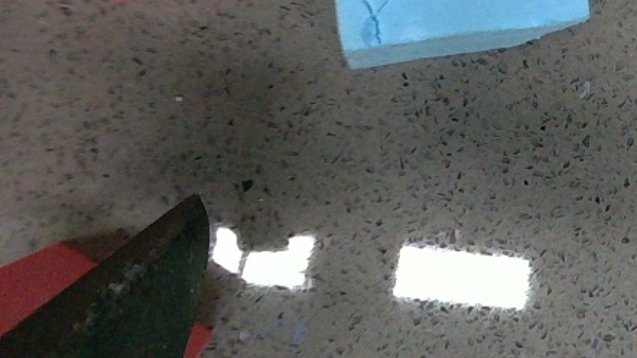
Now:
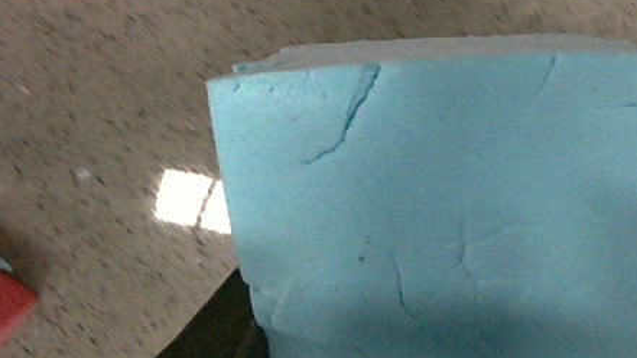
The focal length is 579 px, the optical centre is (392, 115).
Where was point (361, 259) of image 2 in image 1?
moved
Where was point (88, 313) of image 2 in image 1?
[268, 346]
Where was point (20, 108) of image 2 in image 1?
[176, 120]
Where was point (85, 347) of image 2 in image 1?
out of view
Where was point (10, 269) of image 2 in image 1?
hidden
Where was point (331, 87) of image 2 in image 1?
moved
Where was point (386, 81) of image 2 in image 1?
moved
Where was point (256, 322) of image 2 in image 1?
on the gripper
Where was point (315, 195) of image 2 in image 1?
moved
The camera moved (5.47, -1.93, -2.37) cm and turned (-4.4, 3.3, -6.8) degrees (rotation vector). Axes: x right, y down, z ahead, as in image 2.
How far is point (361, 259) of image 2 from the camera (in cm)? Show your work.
Match in image 1: it moved, so can't triangulate
Estimated depth ~ 7.1 cm
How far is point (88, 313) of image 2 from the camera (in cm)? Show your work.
Match in image 1: (268, 346)
Lens distortion: small
With the camera's turn undone = (268, 346) rotated by (4.4, -3.3, 6.8) degrees = (213, 281)
Shift in x = 213 - 88 = 125 px
Pixels from centre = 213 - 392 = -179 px
Depth = (focal length * move right - pixels from centre * move ahead) / shift = (579 * 5.47 - (-179) * (-2.37)) / 125 = (3167.13 - 424.23) / 125 = 2742.9 / 125 = 21.9 cm
